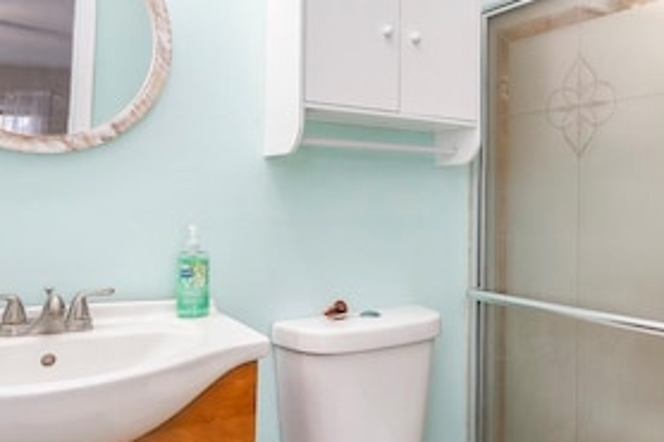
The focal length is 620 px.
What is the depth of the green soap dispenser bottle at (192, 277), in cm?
134.9
